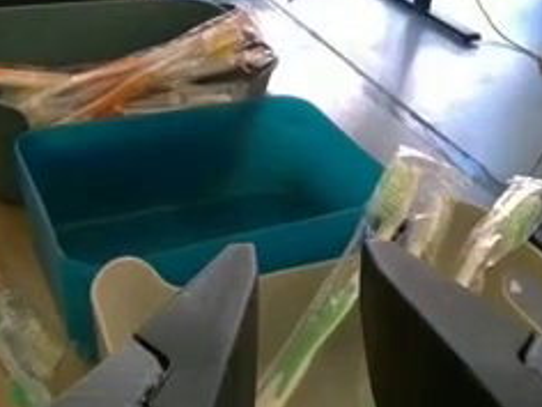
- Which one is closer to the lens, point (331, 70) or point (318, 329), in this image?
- Point (318, 329).
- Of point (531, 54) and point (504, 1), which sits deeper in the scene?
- Point (504, 1).
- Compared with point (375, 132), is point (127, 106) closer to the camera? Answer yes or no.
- Yes.
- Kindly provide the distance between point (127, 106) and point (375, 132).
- 1.93 m.
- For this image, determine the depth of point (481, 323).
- 0.08 m.
